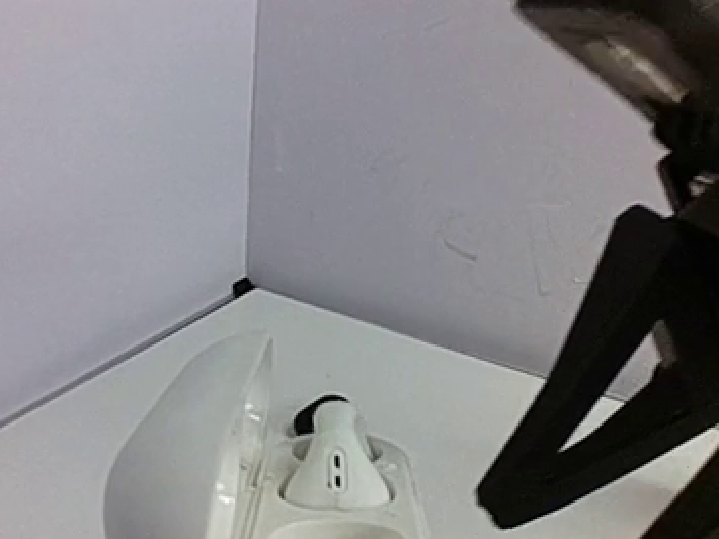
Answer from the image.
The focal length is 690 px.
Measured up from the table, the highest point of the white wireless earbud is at 33 cm.
